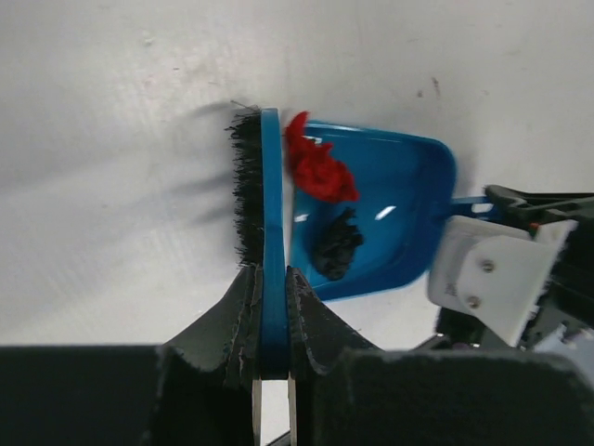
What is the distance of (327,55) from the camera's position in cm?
24.0

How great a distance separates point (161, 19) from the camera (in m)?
0.189

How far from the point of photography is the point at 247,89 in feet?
0.729

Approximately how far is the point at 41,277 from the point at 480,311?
0.215 m

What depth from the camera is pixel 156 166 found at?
21.1 cm

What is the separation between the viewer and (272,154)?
14.7 cm

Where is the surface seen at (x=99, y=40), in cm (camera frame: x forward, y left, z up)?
(17.9, 8.9, 8.2)

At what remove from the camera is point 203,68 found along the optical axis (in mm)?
207

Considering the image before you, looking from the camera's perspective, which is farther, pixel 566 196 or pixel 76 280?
pixel 566 196

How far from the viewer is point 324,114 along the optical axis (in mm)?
252

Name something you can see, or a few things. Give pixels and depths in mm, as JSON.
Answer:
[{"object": "blue hand brush", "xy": [271, 214], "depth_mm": 136}, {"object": "blue dustpan", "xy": [401, 224], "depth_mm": 315}, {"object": "red paper scrap", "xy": [319, 169], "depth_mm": 248}]

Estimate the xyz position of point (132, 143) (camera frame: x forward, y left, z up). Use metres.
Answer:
(0.201, 0.082, 0.040)

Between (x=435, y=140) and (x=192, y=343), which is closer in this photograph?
(x=192, y=343)

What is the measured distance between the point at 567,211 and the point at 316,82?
0.528 feet

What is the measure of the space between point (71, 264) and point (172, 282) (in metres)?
0.056

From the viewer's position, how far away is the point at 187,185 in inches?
8.78

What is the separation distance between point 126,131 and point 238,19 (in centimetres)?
8.1

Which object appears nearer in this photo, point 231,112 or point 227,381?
point 227,381
